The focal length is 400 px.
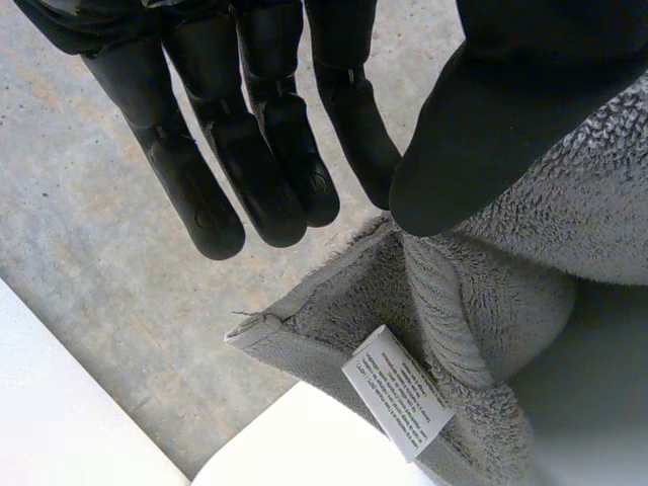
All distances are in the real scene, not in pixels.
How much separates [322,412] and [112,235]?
40.5cm

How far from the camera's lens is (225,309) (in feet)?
2.052

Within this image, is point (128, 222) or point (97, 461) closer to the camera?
point (97, 461)

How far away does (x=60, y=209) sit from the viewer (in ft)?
1.936

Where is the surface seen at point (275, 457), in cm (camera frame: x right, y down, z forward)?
(-5.9, 25.2, 47.2)

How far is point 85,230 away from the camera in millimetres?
596

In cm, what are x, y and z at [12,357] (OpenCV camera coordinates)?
(-40.5, 14.5, 51.1)

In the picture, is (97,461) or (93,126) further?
(93,126)

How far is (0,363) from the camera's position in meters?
0.491

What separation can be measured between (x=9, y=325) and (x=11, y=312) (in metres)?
0.025

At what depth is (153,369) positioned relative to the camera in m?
0.615

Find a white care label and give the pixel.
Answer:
[398,394]

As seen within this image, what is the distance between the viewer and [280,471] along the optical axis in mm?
435

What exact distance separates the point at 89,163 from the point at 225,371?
379 millimetres

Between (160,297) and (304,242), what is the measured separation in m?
0.238

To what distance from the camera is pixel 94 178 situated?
59.5cm

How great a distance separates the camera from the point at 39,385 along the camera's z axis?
0.519 m
